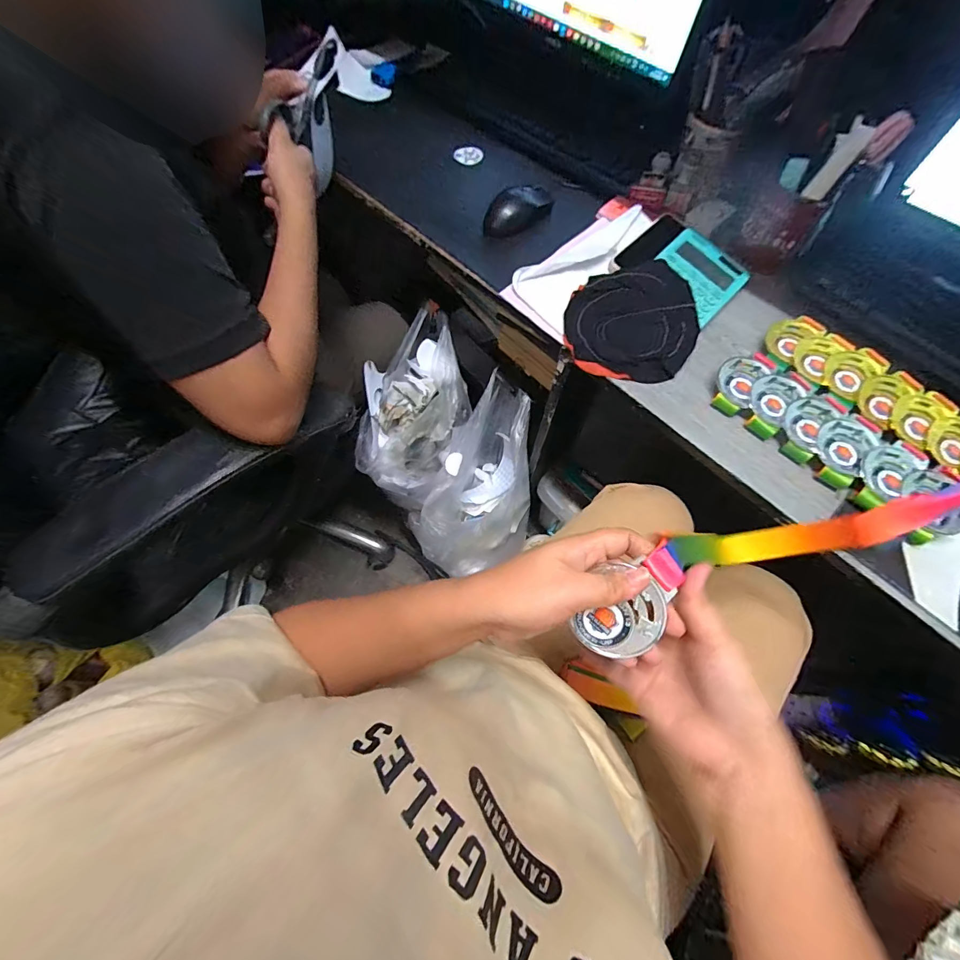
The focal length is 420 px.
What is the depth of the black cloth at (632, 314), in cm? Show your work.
Opposite edges: (563, 324), (699, 324)
Physical span ≈ 16.1 cm
Span in the image = 699 − 563 = 136 px
Depth = focal length × physical span ÷ span in the image = 420 × 16.1 ÷ 136 = 49.7 cm
